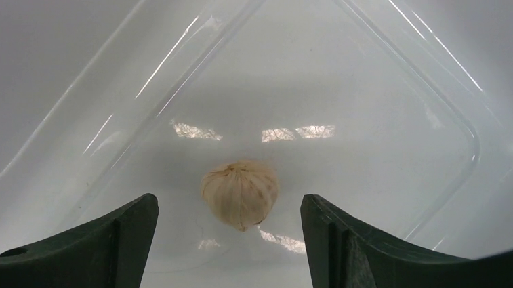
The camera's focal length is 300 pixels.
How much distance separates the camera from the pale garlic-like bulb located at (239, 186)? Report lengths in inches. It's 6.8 in away.
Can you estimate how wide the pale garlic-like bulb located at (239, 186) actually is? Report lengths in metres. Maybe 0.044 m.
